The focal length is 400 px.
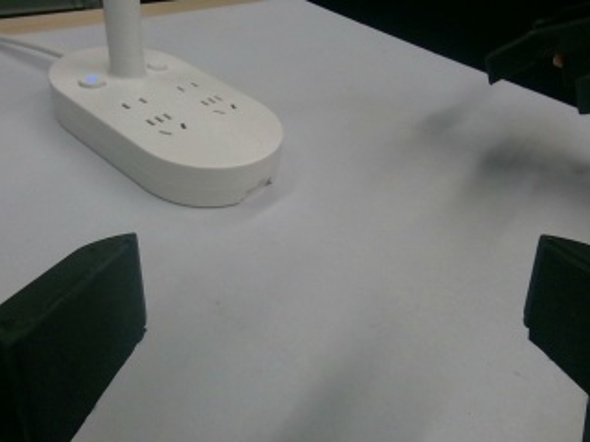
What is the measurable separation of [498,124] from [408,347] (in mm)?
316

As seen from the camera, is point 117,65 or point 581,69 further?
point 581,69

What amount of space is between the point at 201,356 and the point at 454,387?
0.380 feet

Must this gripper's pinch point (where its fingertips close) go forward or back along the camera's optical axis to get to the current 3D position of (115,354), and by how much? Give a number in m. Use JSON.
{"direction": "back", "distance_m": 0.037}

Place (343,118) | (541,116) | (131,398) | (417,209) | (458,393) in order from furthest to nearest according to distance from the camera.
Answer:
(541,116)
(343,118)
(417,209)
(458,393)
(131,398)

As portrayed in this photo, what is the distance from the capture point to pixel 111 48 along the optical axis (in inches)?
10.37

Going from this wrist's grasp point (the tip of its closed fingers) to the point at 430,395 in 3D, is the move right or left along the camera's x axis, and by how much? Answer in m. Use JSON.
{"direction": "right", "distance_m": 0.051}

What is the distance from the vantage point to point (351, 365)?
0.598ft

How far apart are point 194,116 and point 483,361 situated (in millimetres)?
217

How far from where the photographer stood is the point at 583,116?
478 mm

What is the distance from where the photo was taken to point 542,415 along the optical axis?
181 millimetres

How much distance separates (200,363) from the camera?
170mm

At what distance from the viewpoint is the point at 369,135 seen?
1.138ft

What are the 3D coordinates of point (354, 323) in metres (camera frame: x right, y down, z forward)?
(0.030, 0.051, 0.200)

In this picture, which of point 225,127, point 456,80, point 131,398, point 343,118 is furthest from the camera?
point 456,80

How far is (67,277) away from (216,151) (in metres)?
0.170

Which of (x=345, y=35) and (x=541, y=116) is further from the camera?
(x=345, y=35)

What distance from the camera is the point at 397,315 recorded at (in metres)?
0.209

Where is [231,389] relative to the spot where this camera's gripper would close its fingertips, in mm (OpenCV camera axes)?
(-36, 62, 51)

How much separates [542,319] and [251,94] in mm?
327

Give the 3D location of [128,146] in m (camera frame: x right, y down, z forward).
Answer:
(-0.096, -0.043, 0.229)

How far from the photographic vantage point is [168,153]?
0.222 meters

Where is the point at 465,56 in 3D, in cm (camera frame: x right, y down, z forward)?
(26.9, -26.1, 62.8)

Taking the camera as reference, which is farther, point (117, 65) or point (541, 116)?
point (541, 116)

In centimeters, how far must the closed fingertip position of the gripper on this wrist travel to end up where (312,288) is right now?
10.2

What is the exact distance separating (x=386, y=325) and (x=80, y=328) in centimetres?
16.2

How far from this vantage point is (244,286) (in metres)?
0.204
